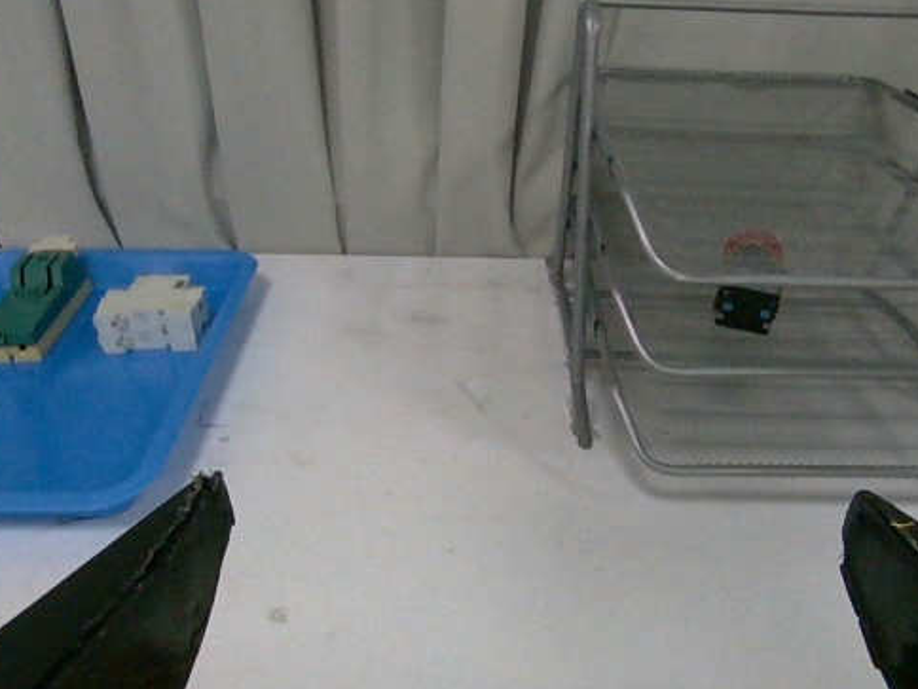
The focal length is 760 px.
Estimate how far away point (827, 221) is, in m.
0.687
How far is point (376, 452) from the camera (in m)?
0.501
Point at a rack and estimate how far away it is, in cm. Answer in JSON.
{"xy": [581, 221], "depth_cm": 50.4}
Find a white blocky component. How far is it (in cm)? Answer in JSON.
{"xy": [150, 316], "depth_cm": 59.0}
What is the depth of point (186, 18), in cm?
61.4
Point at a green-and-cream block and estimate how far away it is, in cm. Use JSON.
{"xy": [33, 300], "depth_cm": 60.9}
